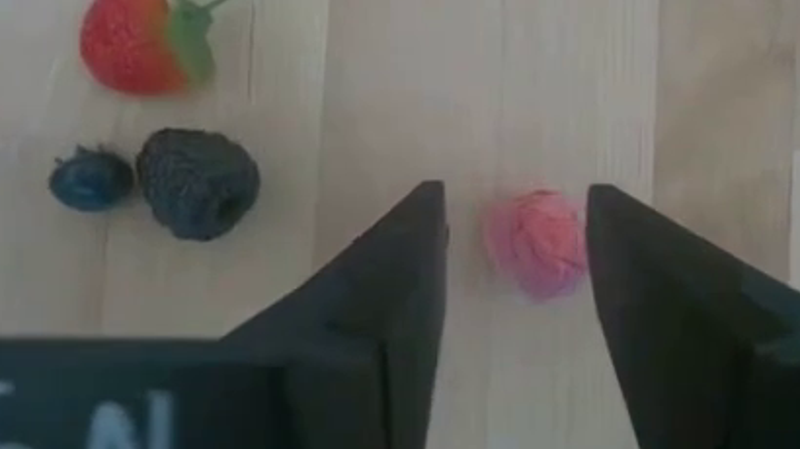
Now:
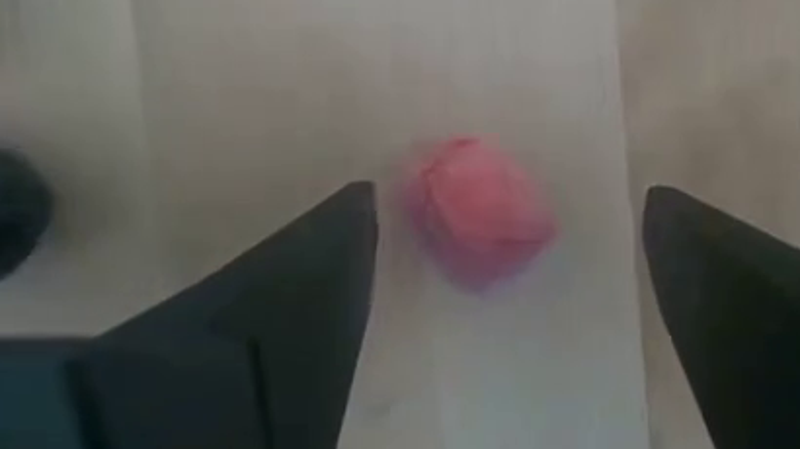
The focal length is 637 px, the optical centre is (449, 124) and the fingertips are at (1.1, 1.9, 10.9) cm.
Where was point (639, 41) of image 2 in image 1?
[669, 140]
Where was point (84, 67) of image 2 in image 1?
[292, 103]
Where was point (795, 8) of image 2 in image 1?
[783, 136]
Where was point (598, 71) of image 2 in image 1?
[638, 156]
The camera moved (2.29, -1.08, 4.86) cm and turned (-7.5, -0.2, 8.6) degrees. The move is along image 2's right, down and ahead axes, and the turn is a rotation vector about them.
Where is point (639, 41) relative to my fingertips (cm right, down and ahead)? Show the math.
In image 1: (669, 140)
Lens distortion: small
With the camera's turn undone = (669, 140) rotated by (7.5, 0.2, -8.6) degrees = (667, 23)
Parallax in x = 667 - 639 = 28 px
Pixels from centre = 667 - 449 = 218 px
Depth = (focal length * move right - pixels from centre * move ahead) / parallax = (637 * 2.29 - 218 * 4.86) / 28 = (1458.73 - 1059.48) / 28 = 399.25 / 28 = 14.3 cm
Right of the camera = (x - centre x) * depth / focal length = (639 - 449) * 14.3 / 637 = 4.3 cm
Down from the camera = (y - centre y) * depth / focal length = (41 - 124) * 14.3 / 637 = -1.9 cm
Offset = (right, down, depth) - fingertips = (4.3, -1.9, 14.3) - (1.1, 1.9, 10.9) = (3.2, -3.8, 3.4) cm
Between the fingers? no
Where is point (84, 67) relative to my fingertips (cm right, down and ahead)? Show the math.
In image 1: (292, 103)
Lens distortion: small
With the camera's turn undone = (292, 103) rotated by (7.5, 0.2, -8.6) degrees = (285, 43)
Parallax in x = 285 - 84 = 201 px
Pixels from centre = 285 - 449 = -164 px
Depth = (focal length * move right - pixels from centre * move ahead) / parallax = (637 * 2.29 - (-164) * 4.86) / 201 = (1458.73 - (-797.04)) / 201 = 2255.77 / 201 = 11.2 cm
Right of the camera = (x - centre x) * depth / focal length = (84 - 449) * 11.2 / 637 = -6.4 cm
Down from the camera = (y - centre y) * depth / focal length = (67 - 124) * 11.2 / 637 = -1.0 cm
Offset = (right, down, depth) - fingertips = (-6.4, -1.0, 11.2) - (1.1, 1.9, 10.9) = (-7.5, -2.9, 0.3) cm
Between the fingers? no
